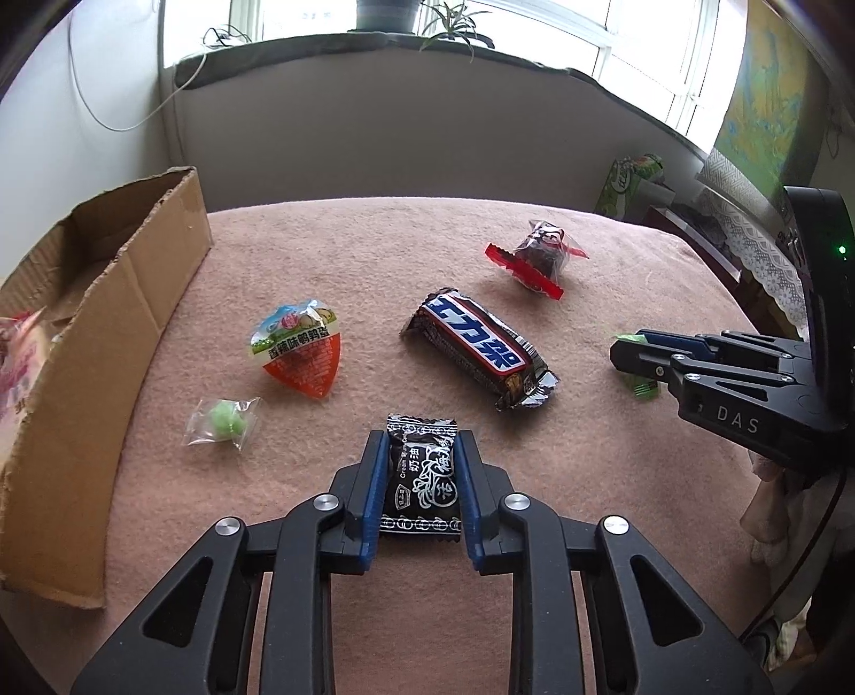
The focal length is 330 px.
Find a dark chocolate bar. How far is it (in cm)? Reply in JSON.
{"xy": [479, 348], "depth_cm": 14.7}
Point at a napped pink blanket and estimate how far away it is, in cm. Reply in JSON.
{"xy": [321, 241], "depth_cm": 21.4}
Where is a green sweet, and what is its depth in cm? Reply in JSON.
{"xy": [225, 423], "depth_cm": 11.2}
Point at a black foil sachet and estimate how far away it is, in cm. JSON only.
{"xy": [422, 476], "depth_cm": 10.9}
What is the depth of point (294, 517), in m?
0.07
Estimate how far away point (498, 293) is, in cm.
20.2
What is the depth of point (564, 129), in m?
0.61
